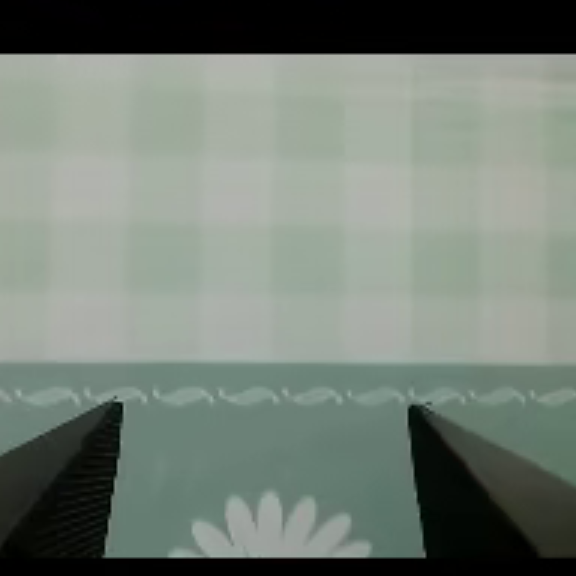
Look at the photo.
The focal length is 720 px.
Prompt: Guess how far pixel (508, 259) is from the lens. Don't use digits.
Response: Three hundred ninety-seven millimetres.

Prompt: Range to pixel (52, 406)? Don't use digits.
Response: Three hundred sixty-one millimetres.

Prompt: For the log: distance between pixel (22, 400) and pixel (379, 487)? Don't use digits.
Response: One hundred ninety millimetres.

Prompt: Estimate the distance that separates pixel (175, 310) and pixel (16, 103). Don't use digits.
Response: One hundred thirty-four millimetres.

